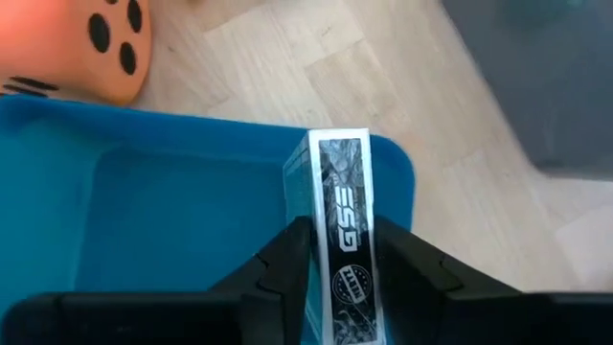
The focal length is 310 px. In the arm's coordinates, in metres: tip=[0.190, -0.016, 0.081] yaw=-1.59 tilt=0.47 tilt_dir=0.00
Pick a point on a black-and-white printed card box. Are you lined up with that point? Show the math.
Black-and-white printed card box: at (342, 216)
Where the gripper would land: (337, 227)
Offset right in the image ~ 0.000 m
Offset up in the image ~ 0.004 m
Image right, in the arm's axes = (cos(yaw), sin(yaw)) = (cos(-1.59), sin(-1.59)) = (-0.019, -1.000)
Image up, in the arm's axes = (-sin(yaw), cos(yaw)) = (1.000, -0.019)
Move = offset right * image right + offset up * image up = 0.000 * (-0.019, -1.000) + 0.004 * (1.000, -0.019) = (0.004, 0.000) m
Target = tip + move = (0.190, -0.016) + (0.004, 0.000) = (0.194, -0.016) m
Length of the move = sqrt(0.004**2 + 0.000**2) = 0.004 m
Lined up (within 0.02 m)? 0.004 < 0.02, so yes
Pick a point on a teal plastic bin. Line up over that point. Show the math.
Teal plastic bin: at (164, 205)
Where the gripper would land: (337, 227)
Offset right in the image ~ -0.100 m
Offset up in the image ~ 0.008 m
Image right, in the arm's axes = (cos(yaw), sin(yaw)) = (cos(-1.59), sin(-1.59)) = (-0.019, -1.000)
Image up, in the arm's axes = (-sin(yaw), cos(yaw)) = (1.000, -0.019)
Move = offset right * image right + offset up * image up = -0.100 * (-0.019, -1.000) + 0.008 * (1.000, -0.019) = (0.010, 0.100) m
Target = tip + move = (0.190, -0.016) + (0.010, 0.100) = (0.200, 0.084) m
Length of the move = sqrt(0.010**2 + 0.100**2) = 0.100 m
Already lined up (within 0.02 m)? 0.100 >= 0.02, so no
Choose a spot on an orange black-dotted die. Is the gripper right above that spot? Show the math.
Orange black-dotted die: at (72, 43)
Where the gripper would land: (337, 227)
Offset right in the image ~ -0.110 m
Offset up in the image ~ 0.074 m
Image right, in the arm's axes = (cos(yaw), sin(yaw)) = (cos(-1.59), sin(-1.59)) = (-0.019, -1.000)
Image up, in the arm's axes = (-sin(yaw), cos(yaw)) = (1.000, -0.019)
Move = offset right * image right + offset up * image up = -0.110 * (-0.019, -1.000) + 0.074 * (1.000, -0.019) = (0.076, 0.109) m
Target = tip + move = (0.190, -0.016) + (0.076, 0.109) = (0.266, 0.093) m
Length of the move = sqrt(0.076**2 + 0.109**2) = 0.133 m
Lined up (within 0.02 m)? 0.133 >= 0.02, so no
